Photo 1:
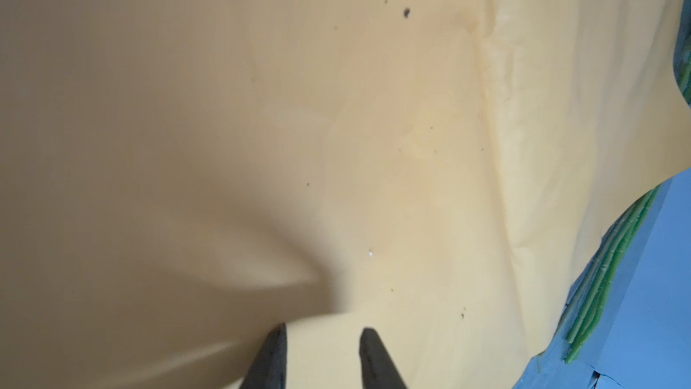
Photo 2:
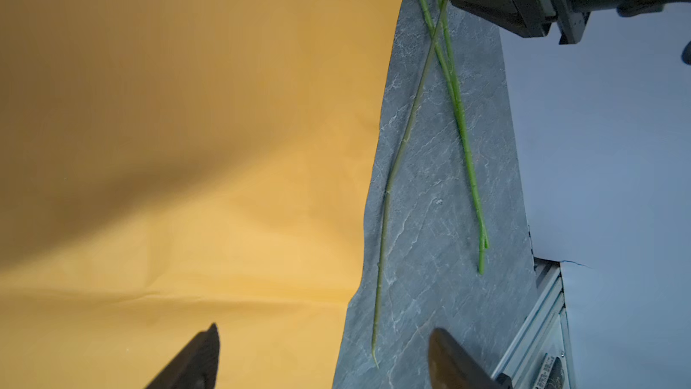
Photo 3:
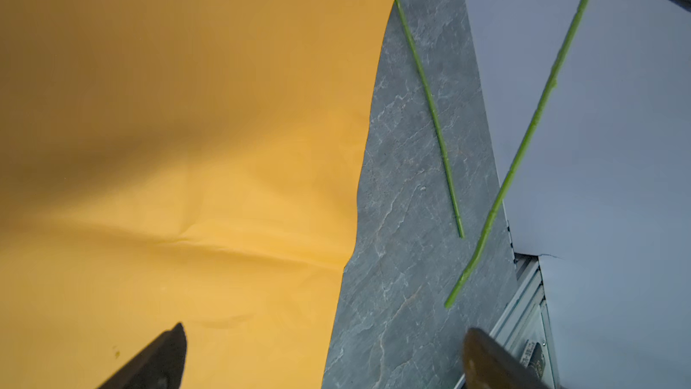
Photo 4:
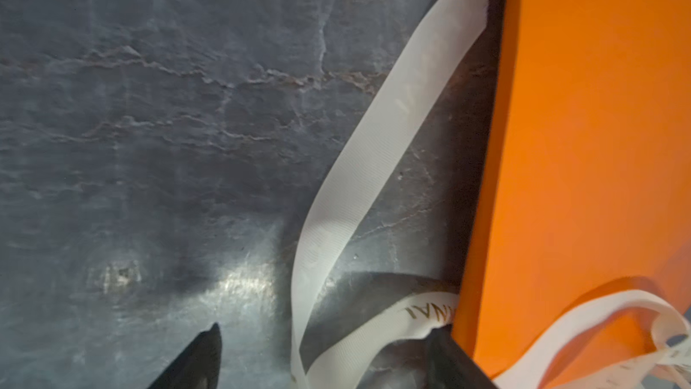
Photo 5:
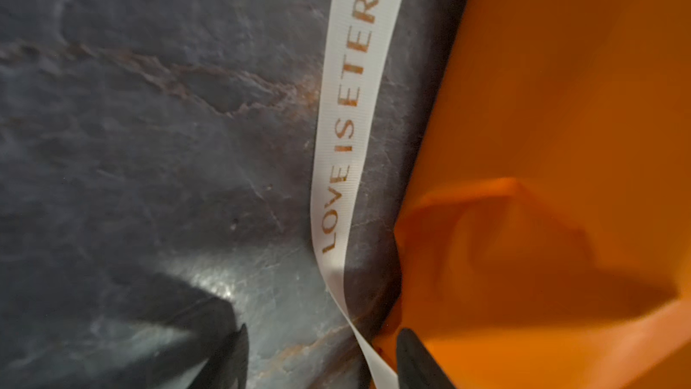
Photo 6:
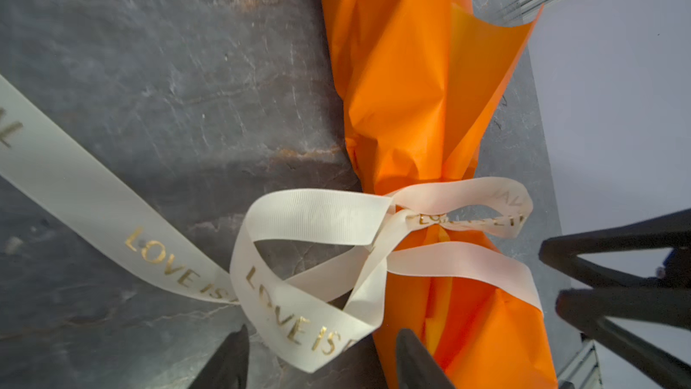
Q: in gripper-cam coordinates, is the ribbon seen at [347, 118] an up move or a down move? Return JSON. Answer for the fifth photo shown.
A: {"answer": "up"}
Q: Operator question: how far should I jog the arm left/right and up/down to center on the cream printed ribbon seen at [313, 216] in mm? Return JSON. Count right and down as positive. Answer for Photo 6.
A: {"right_mm": 1, "down_mm": -10}
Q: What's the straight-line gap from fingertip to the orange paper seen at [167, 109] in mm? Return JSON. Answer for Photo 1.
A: {"answer_mm": 80}
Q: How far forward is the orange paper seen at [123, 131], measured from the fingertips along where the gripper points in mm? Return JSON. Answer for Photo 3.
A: {"answer_mm": 103}
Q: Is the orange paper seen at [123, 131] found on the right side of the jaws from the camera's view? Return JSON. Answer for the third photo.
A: {"answer": false}
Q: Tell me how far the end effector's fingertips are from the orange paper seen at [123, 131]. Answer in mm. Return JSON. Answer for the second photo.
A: {"answer_mm": 130}
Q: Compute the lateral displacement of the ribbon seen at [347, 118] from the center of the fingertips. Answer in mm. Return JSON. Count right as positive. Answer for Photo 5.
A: {"right_mm": 13}
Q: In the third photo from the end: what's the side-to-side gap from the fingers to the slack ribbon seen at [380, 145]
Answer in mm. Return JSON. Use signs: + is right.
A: {"right_mm": 29}
